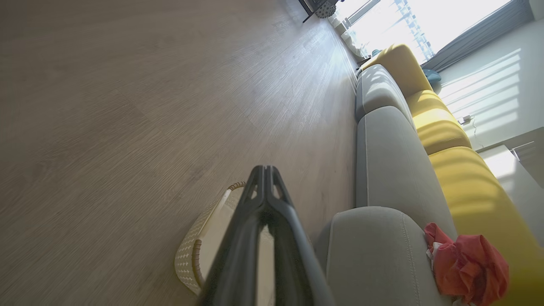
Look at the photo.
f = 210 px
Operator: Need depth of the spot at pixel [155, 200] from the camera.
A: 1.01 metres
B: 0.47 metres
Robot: B
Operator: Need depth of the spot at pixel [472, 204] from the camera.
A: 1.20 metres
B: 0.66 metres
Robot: A
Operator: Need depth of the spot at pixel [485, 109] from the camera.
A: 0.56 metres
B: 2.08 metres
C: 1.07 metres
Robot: B
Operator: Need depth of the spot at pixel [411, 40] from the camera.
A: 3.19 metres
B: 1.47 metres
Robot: A
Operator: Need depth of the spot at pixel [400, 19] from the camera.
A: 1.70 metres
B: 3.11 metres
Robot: B
